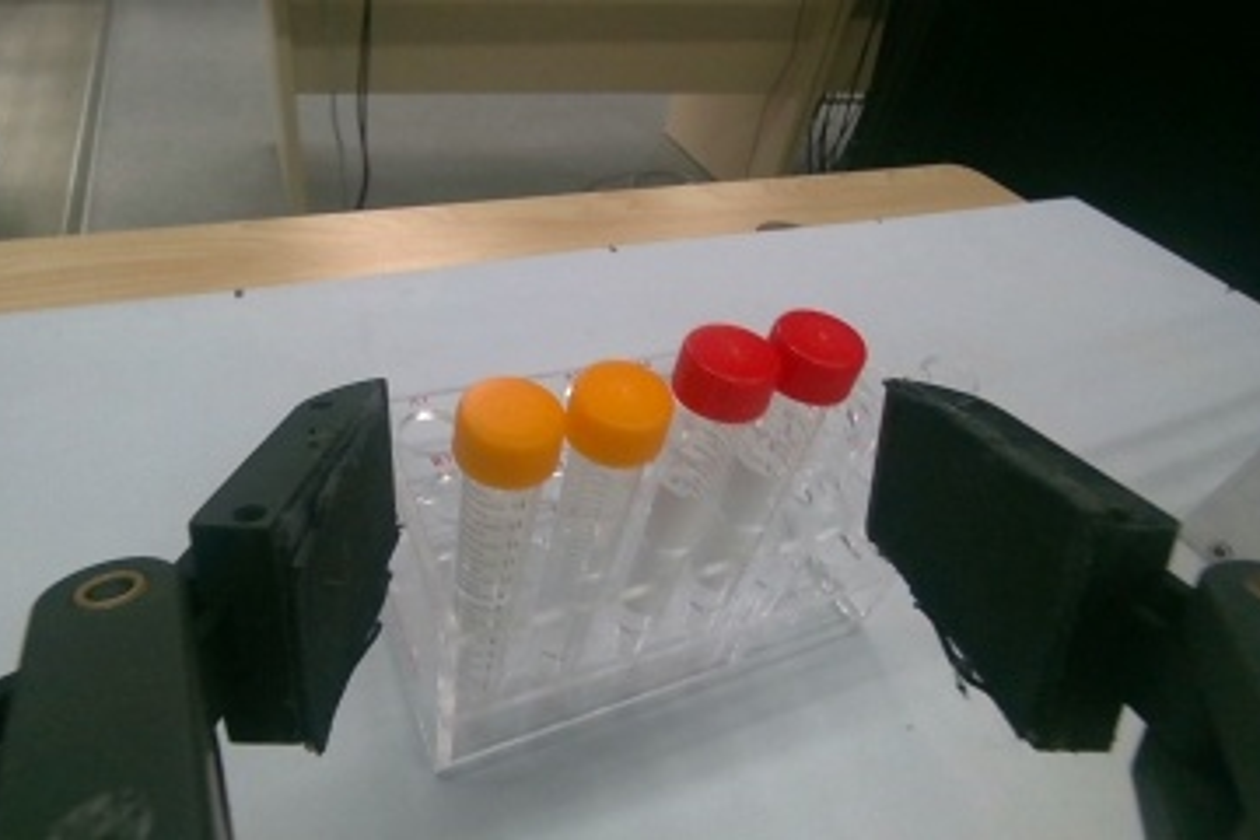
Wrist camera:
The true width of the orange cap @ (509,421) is 2.0 cm.
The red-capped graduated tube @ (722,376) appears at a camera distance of 15.1 cm.
